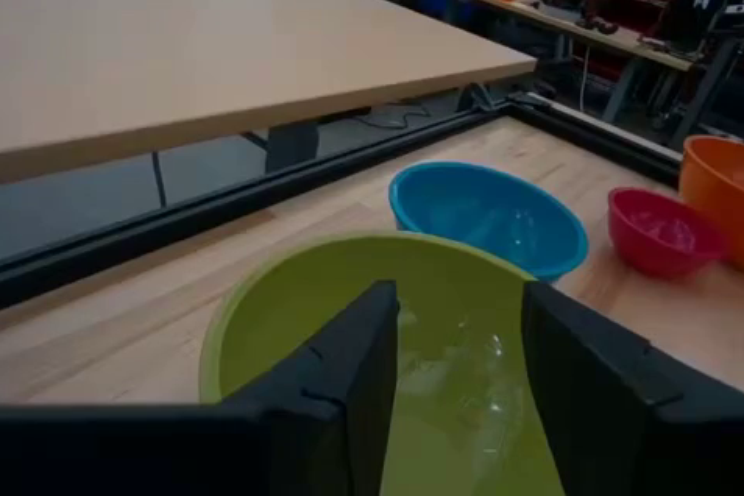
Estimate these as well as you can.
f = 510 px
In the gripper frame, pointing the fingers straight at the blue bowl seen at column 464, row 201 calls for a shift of 22 mm to the right and 78 mm down.
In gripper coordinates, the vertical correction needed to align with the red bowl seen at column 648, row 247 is 124 mm down.
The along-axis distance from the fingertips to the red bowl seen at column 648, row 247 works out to 326 mm.
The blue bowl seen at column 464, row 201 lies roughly 329 mm from the fingertips.
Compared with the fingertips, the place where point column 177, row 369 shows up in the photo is lower.
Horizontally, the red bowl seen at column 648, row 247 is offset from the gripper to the right.
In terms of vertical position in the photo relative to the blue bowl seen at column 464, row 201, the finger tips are further down.
